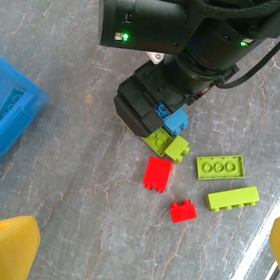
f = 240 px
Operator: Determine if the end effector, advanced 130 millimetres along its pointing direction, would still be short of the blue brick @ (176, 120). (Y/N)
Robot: Y
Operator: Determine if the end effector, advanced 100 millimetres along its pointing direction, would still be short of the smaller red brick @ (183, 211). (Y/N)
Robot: Y
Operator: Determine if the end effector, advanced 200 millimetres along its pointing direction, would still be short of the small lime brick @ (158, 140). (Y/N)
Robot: Y
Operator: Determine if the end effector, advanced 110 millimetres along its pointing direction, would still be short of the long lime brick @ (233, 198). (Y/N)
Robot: Y
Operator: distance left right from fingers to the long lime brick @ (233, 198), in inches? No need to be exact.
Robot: Best guess: 4 inches right.
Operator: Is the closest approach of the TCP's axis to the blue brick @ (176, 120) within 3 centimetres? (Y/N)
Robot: N
